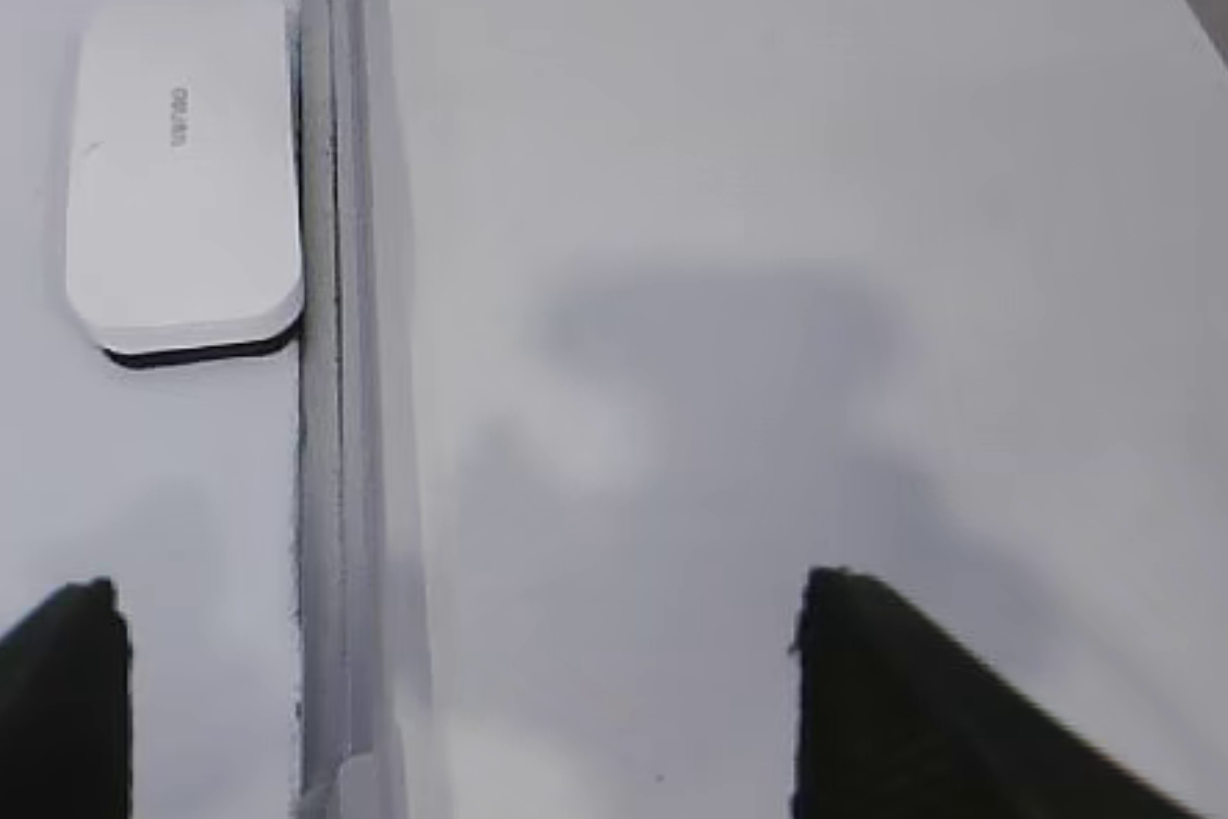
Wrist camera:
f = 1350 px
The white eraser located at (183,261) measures 6.1 cm across.
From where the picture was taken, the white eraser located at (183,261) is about 35.6 cm away.
